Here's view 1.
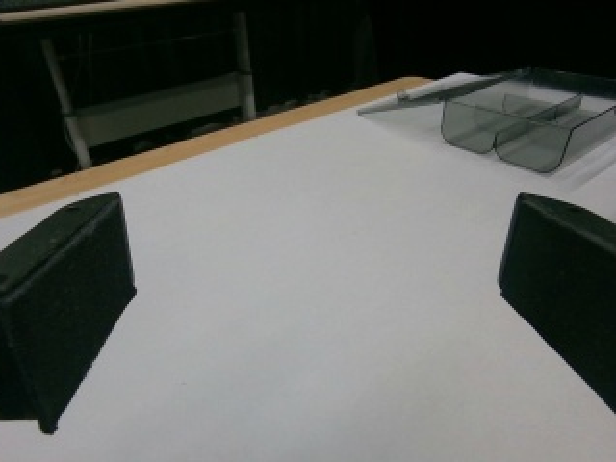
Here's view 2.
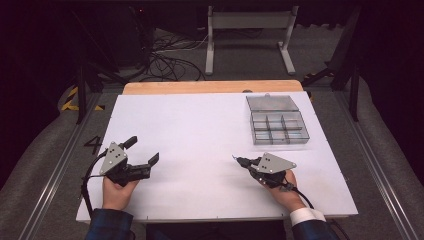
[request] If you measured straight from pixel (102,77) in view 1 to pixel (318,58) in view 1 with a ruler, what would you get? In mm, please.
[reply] 1219
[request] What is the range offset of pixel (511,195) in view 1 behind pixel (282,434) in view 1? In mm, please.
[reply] 172
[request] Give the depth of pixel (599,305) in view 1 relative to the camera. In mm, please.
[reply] 75
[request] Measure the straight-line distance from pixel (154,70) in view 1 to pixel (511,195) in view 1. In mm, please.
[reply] 2050
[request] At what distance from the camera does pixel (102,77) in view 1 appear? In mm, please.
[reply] 1912
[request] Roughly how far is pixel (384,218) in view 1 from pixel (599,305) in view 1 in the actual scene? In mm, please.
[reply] 258
